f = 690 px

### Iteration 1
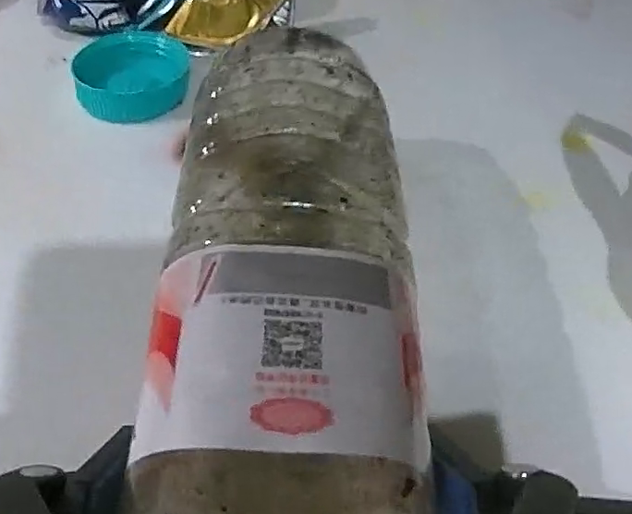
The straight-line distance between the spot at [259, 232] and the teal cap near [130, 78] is 17.6 cm.
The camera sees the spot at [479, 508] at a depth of 10.3 cm.

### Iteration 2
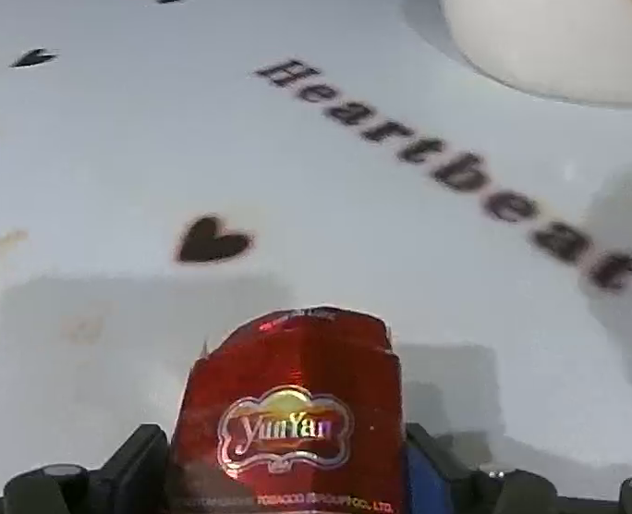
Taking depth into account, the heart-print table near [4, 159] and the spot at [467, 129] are 21.3 cm apart.
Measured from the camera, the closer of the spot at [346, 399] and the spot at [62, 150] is the spot at [346, 399].
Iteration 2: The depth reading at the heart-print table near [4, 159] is 29.7 cm.

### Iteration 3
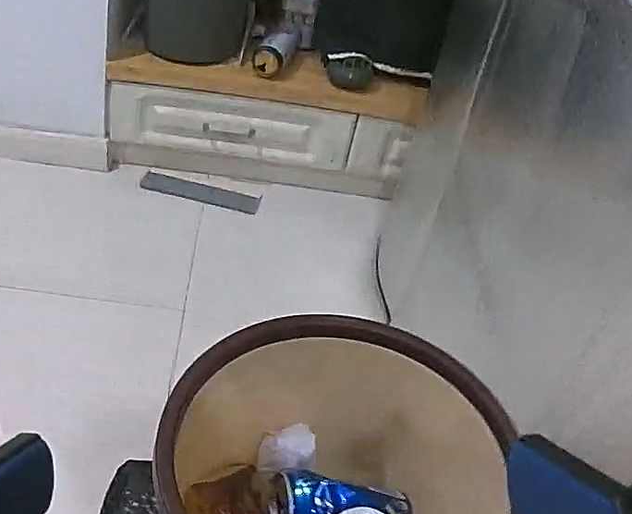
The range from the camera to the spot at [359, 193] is 149.6 cm.
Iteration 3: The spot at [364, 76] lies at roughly 133.3 cm from the camera.
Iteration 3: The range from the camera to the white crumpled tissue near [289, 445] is 54.0 cm.
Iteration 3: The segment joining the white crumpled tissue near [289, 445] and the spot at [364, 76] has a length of 95.0 cm.
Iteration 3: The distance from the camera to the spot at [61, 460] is 90.7 cm.
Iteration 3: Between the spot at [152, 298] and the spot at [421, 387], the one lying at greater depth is the spot at [152, 298].
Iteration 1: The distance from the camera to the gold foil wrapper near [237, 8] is 29.2 cm.
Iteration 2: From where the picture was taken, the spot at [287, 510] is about 12.4 cm away.
